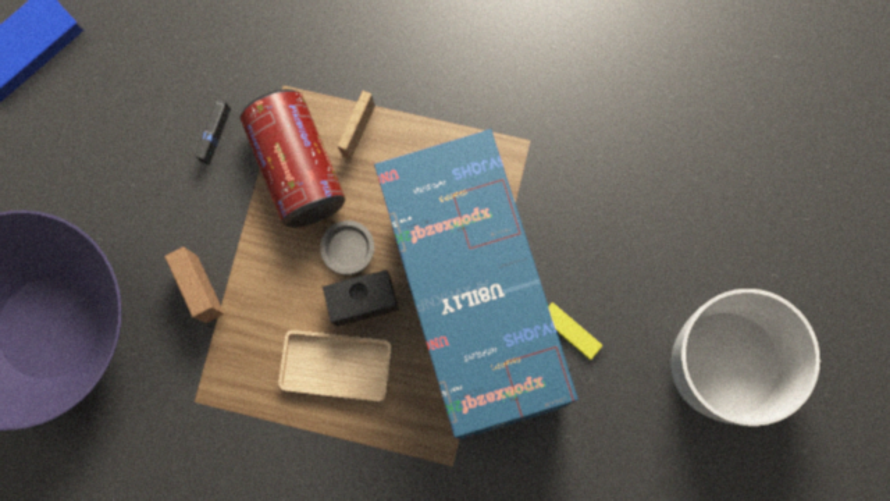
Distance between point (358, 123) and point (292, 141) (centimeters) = 6.9
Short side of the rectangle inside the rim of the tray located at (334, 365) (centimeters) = 5.2
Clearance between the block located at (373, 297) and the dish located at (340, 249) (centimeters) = 1.1
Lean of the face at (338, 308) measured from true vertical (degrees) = 90
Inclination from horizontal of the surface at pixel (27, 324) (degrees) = 0
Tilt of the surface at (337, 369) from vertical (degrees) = 90
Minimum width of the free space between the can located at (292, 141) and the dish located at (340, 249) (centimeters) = 0.9
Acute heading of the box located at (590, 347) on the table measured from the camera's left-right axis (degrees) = 41
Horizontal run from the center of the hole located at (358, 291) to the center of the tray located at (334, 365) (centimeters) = 7.1
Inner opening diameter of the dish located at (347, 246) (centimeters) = 4.4
